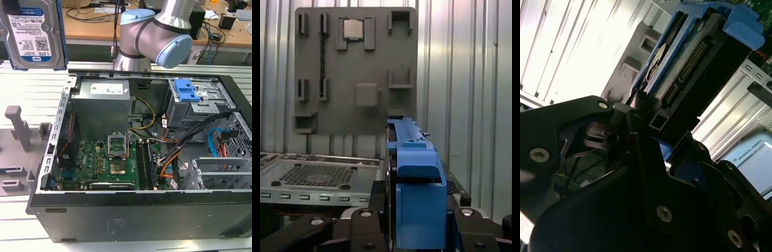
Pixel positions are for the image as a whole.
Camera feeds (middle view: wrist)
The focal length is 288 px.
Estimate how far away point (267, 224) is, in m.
0.43
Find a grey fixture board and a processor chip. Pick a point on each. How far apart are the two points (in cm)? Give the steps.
Grey fixture board: pixel (354, 71), depth ≈ 48.9 cm
Processor chip: pixel (353, 28), depth ≈ 48.2 cm
Difference across the image ≈ 7.1 cm
Depth difference = 48.9 - 48.2 = 0.7 cm
Distance = sqrt(difference across the image^2 + depth difference^2) = sqrt(7.1^2 + 0.7^2) = 7.1 cm
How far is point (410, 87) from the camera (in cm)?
45.3
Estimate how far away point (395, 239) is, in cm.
12.0
